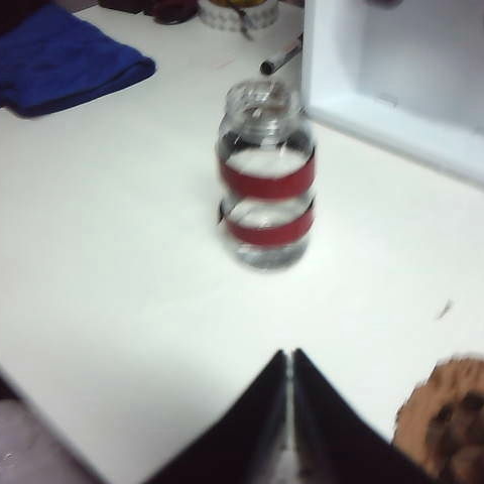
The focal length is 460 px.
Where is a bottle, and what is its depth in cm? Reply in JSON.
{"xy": [265, 145], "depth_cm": 26.9}
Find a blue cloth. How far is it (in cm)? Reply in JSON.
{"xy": [56, 63], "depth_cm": 51.5}
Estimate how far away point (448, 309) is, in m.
0.320
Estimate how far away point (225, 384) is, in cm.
27.9
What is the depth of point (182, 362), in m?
0.289
